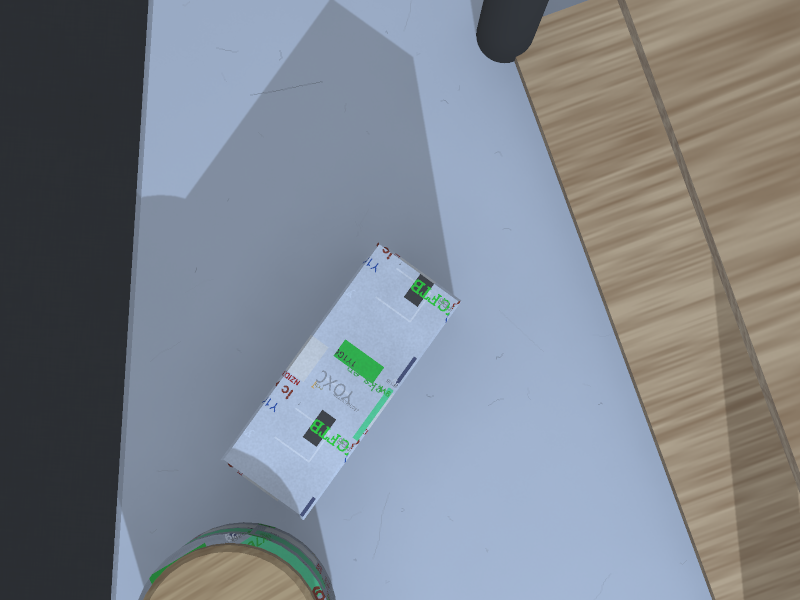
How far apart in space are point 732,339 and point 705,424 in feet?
0.10

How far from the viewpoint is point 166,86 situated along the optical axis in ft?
2.79

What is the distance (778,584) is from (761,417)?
5.8cm

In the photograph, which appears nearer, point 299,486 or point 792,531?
point 299,486

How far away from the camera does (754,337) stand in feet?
1.80

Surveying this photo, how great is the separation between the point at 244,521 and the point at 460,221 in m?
0.13

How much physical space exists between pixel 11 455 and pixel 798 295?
3.213ft

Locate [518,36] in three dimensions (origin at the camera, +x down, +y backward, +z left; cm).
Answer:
(-8.6, -78.8, -3.9)

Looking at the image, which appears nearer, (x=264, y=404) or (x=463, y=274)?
(x=264, y=404)

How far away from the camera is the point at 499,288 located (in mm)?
848

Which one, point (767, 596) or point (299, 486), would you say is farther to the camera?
point (767, 596)

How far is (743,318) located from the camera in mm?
548

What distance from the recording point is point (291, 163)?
2.786 feet

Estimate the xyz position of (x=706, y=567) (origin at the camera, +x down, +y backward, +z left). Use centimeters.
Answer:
(9.2, -83.3, -10.6)

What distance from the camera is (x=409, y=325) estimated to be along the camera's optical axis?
2.556ft

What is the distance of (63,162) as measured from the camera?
4.834 feet

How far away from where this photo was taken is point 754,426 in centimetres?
83.5
